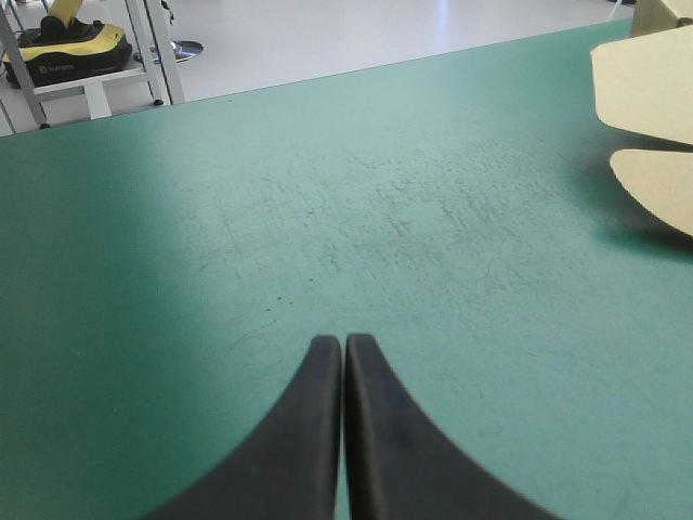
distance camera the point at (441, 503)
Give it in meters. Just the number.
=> 0.060
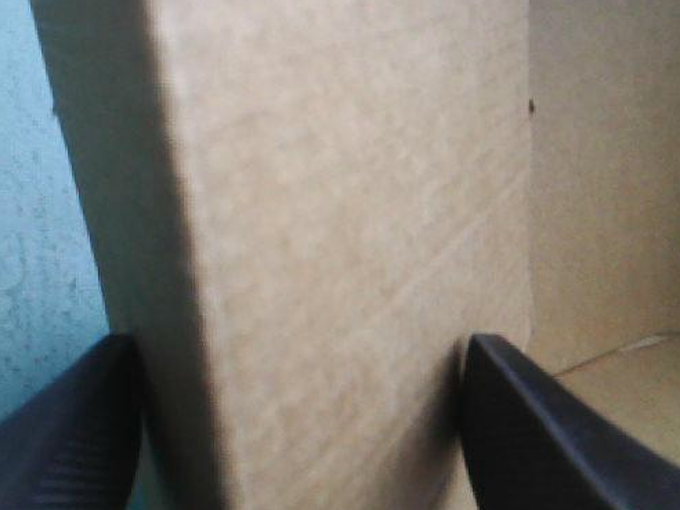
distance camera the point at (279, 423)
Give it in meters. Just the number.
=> 0.089
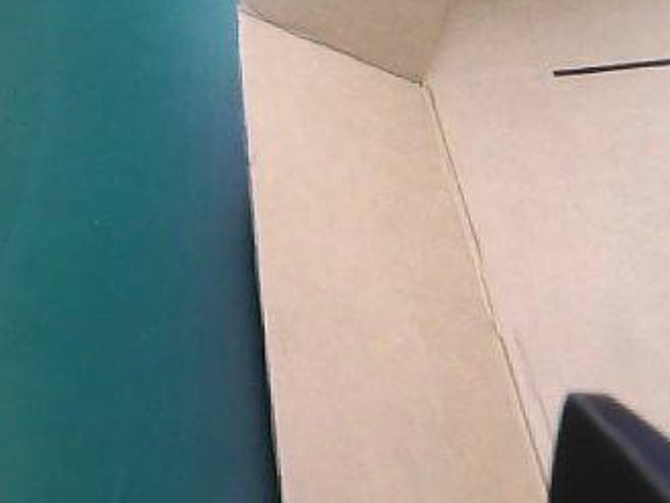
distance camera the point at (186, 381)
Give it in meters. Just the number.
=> 0.362
